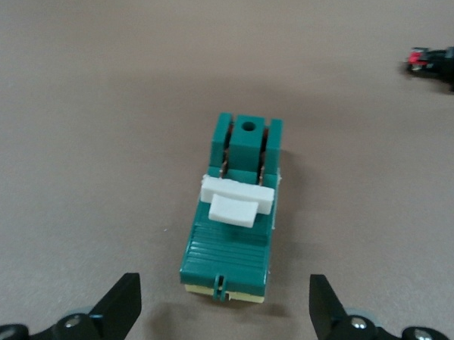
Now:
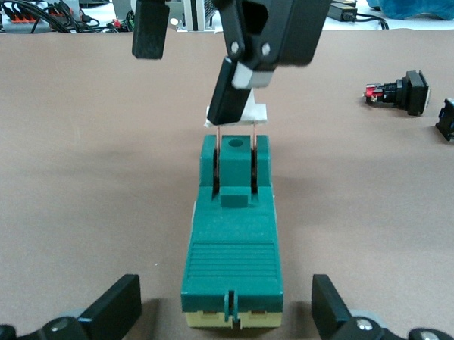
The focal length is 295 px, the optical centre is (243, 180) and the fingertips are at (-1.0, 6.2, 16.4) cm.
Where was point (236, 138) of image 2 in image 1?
[250, 121]
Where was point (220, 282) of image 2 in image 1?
[213, 266]
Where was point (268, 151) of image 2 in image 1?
[280, 139]
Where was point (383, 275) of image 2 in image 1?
[383, 266]
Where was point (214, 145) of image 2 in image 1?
[227, 126]
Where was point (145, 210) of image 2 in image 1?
[161, 174]
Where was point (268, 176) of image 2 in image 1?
[275, 165]
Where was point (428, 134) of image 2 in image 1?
out of view
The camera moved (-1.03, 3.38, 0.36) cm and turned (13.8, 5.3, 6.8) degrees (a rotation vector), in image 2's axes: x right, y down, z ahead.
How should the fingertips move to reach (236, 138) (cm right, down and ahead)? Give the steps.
Same point in image 1: (250, 121)
Lens distortion: small
Without the rotation = (250, 121) rotated by (-13.8, -5.3, -6.8) degrees = (220, 194)
Parallax in y = 194 - 138 = 56 px
Pixels from centre = 194 - 180 = 14 px
Depth = (focal length · move down - pixels from centre · move ahead) / parallax = (295 · 3.38 - 14 · 0.36) / 56 = (997.1 - 5.04) / 56 = 992.06 / 56 = 17.7 cm
Right of the camera = (x - centre x) · depth / focal length = (236 - 243) · 17.7 / 295 = -0.4 cm
Down from the camera = (y - centre y) · depth / focal length = (138 - 180) · 17.7 / 295 = -2.5 cm
Offset = (right, down, depth) - fingertips = (-0.4, -2.5, 17.7) - (-1.0, 6.2, 16.4) = (0.6, -8.7, 1.3) cm
Between the fingers? no
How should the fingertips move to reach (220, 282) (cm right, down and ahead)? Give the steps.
Same point in image 1: (213, 266)
Lens distortion: small
Without the rotation = (213, 266) rotated by (-13.8, -5.3, -6.8) degrees = (196, 358)
Parallax in y = 358 - 282 = 76 px
Pixels from centre = 358 - 180 = 178 px
Depth = (focal length · move down - pixels from centre · move ahead) / parallax = (295 · 3.38 - 178 · 0.36) / 76 = (997.1 - 64.08) / 76 = 933.02 / 76 = 12.3 cm
Right of the camera = (x - centre x) · depth / focal length = (220 - 243) · 12.3 / 295 = -1.0 cm
Down from the camera = (y - centre y) · depth / focal length = (282 - 180) · 12.3 / 295 = 4.3 cm
Offset = (right, down, depth) - fingertips = (-1.0, 4.3, 12.3) - (-1.0, 6.2, 16.4) = (0.0, -1.9, -4.1) cm
Between the fingers? no
